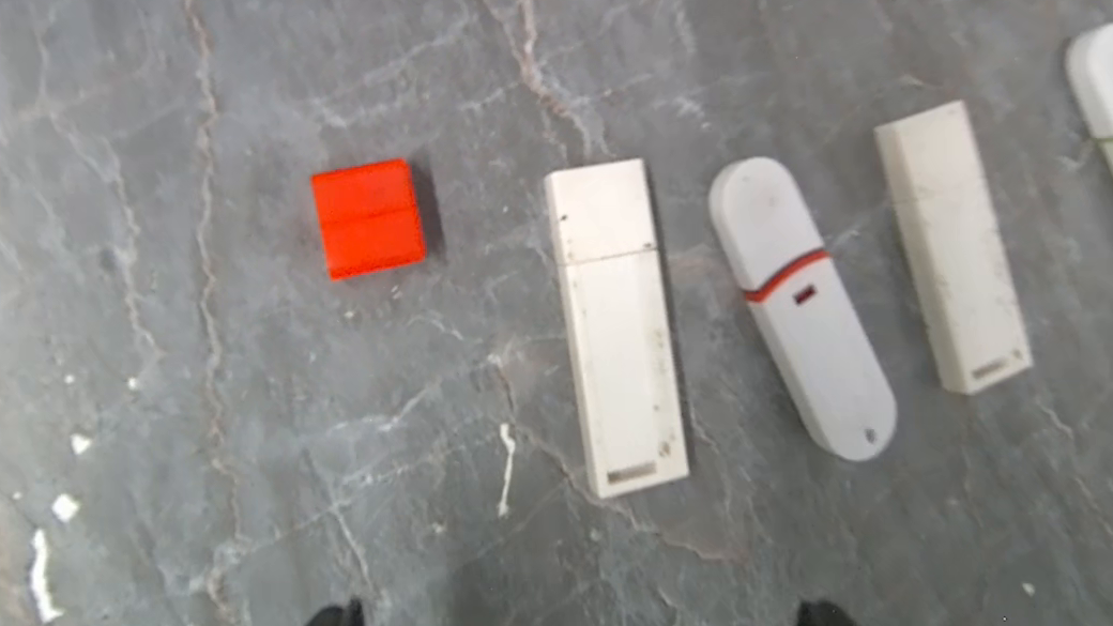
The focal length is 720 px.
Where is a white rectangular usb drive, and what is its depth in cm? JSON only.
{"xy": [604, 234], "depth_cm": 13.1}
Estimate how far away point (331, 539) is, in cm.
12.4
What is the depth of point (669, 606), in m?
0.14
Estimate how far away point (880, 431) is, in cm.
14.4
